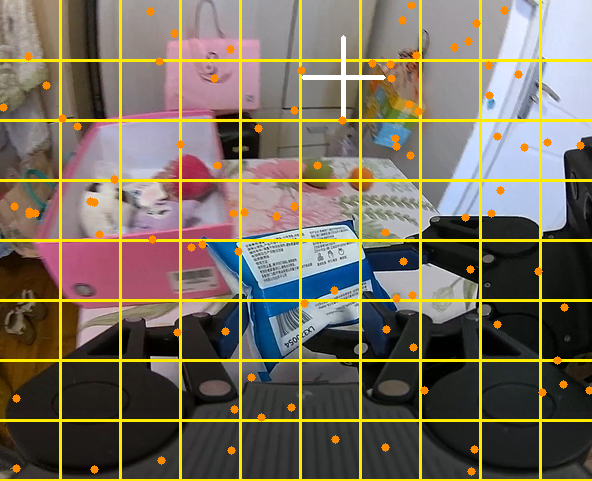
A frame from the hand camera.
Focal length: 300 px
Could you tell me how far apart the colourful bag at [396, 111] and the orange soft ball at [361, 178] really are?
0.49 m

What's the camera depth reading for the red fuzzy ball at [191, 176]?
0.40 m

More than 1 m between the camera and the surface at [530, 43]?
no

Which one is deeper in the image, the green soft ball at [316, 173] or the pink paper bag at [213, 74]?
the pink paper bag

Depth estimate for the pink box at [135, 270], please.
0.27 m

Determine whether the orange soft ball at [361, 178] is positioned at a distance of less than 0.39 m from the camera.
no

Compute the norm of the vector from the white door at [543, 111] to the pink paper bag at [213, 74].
1.09 m

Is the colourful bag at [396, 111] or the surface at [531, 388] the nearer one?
the surface at [531, 388]

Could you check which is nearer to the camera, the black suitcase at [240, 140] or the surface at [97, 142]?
the surface at [97, 142]

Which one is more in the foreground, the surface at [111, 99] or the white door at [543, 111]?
the white door at [543, 111]

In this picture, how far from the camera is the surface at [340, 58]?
1.07 m

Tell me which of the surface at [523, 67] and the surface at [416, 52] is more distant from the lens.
the surface at [416, 52]

